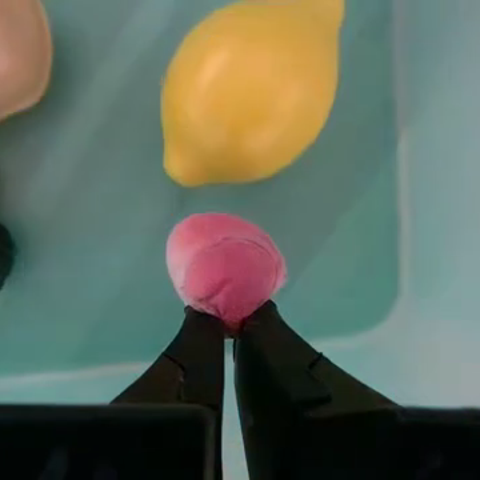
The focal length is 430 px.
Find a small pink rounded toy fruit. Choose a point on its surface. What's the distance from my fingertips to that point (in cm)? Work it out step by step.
Where the fingertips would meet: pixel (228, 319), depth ≈ 11.0 cm
Small pink rounded toy fruit: pixel (223, 264), depth ≈ 9.3 cm
Ahead = object depth - fingertip depth = 9.3 - 11.0 = -1.7 cm
Right of the fingertips ≈ -0.3 cm
Down from the fingertips ≈ -1.5 cm
Total distance = sqrt(ahead^2 + right^2 + down^2) = sqrt((-1.7)^2 + (-0.3)^2 + (-1.5)^2) = 2.3 cm
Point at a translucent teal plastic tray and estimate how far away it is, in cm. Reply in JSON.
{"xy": [479, 174], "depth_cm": 14.2}
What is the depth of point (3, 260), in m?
0.133
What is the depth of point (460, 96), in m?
0.137
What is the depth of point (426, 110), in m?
0.139
